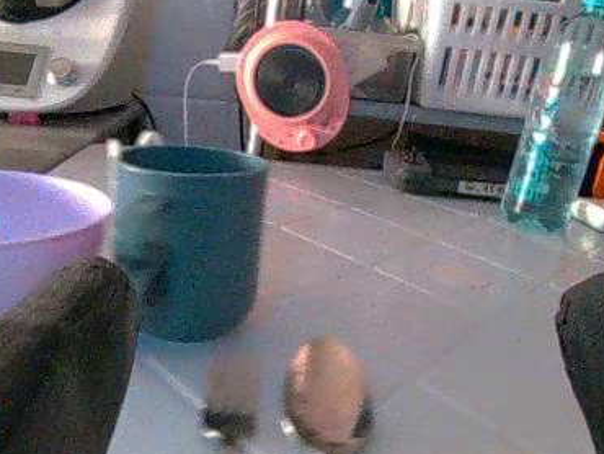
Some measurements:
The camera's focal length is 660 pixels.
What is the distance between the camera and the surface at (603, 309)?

9.0 cm.

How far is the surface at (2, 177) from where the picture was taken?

The surface at (2, 177) sits about 38.8 cm away.

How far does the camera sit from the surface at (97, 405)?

The camera is 8.3 cm from the surface at (97, 405).

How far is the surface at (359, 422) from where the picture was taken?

Estimated at 28.3 cm.

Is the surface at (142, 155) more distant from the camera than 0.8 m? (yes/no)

No.

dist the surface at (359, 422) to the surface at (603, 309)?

Approximately 20.7 cm.

